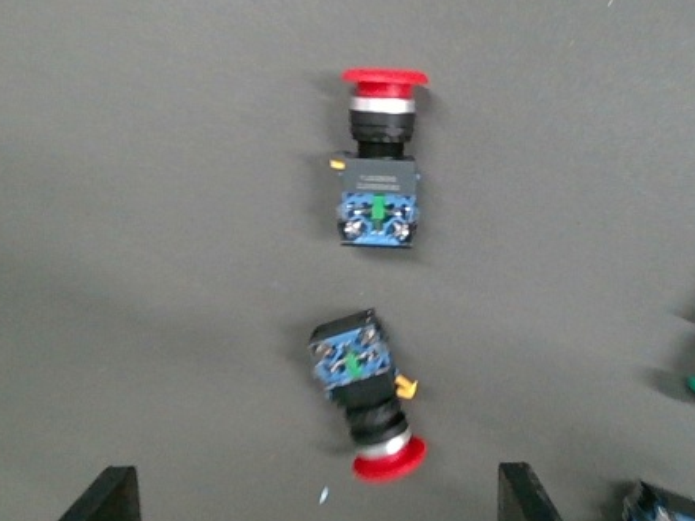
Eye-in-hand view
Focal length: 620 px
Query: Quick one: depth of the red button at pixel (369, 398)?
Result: 29.5 cm.
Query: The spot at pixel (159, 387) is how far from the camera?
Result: 32.6 cm.
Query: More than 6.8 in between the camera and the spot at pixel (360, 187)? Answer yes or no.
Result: Yes.
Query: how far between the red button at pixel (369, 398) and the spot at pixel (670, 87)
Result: 20.3 cm.
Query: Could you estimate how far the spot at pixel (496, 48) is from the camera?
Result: 28.4 cm.
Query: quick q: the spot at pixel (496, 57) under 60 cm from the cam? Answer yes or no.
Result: Yes.
